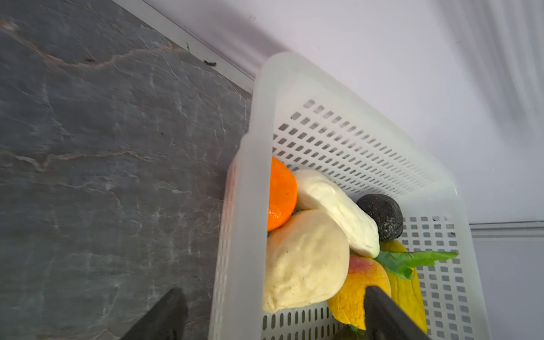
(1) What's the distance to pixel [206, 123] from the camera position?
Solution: 211 mm
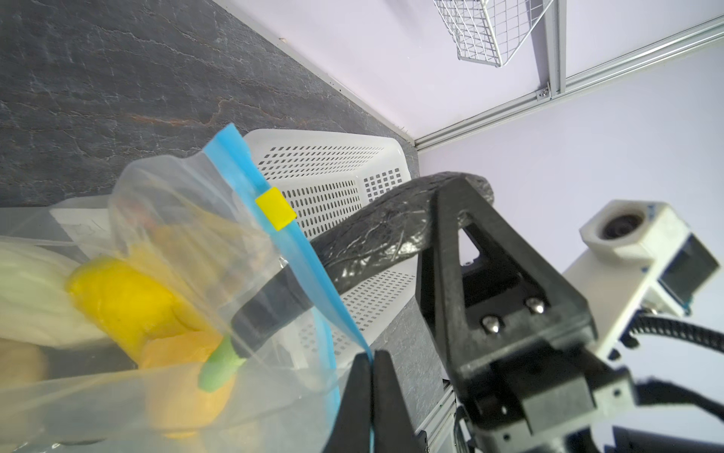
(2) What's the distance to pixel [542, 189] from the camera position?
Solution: 682 mm
